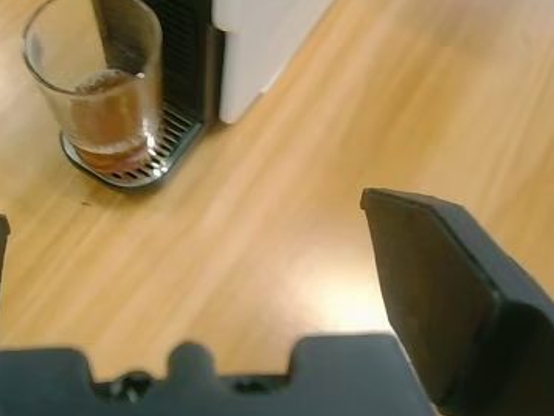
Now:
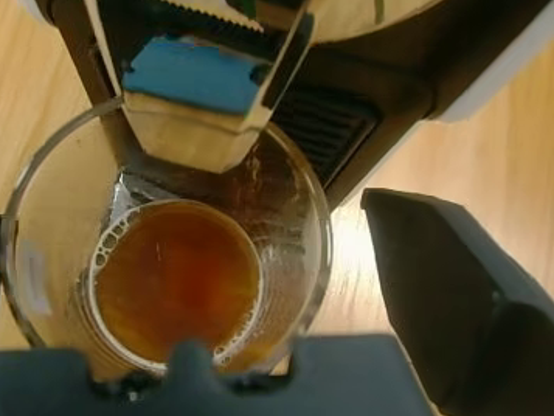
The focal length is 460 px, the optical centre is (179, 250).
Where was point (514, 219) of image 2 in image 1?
[336, 163]
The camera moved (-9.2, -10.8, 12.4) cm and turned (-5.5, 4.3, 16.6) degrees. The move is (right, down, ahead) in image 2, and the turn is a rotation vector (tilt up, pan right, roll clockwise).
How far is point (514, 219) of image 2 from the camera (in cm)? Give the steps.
In image 1: (336, 163)
Lens distortion: small
With the camera's turn undone = (336, 163) rotated by (5.5, -4.3, -16.6) degrees = (265, 82)
Shift in x = 265 - 514 = -249 px
Pixels from centre = 265 - 179 = 86 px
Depth = (focal length · move right - pixels from centre · move ahead) / shift = (460 · (-9.2) - 86 · 12.4) / (-249) = (-4232 - 1066.4) / (-249) = -5298.4 / (-249) = 21.3 cm
